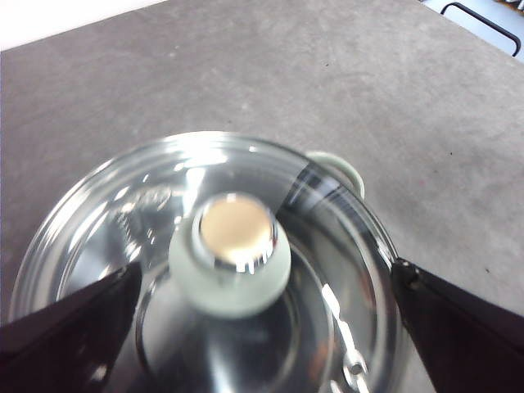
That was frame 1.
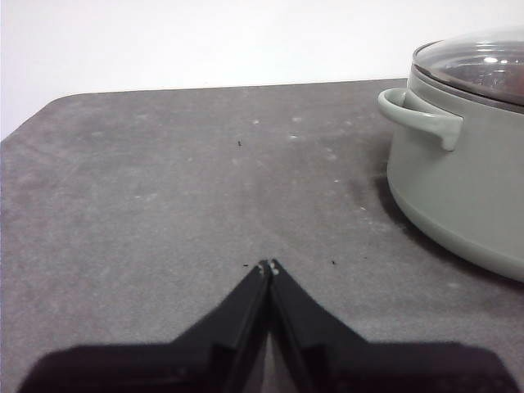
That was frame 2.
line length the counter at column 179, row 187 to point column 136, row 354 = 37.6 centimeters
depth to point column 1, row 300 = 28.4 centimeters
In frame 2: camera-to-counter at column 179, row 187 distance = 42.1 centimeters
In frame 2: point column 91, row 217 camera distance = 37.4 centimeters
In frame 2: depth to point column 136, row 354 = 5.5 centimeters
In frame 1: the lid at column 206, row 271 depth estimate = 20.3 centimeters
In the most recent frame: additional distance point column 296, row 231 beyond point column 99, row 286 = 5.5 centimeters
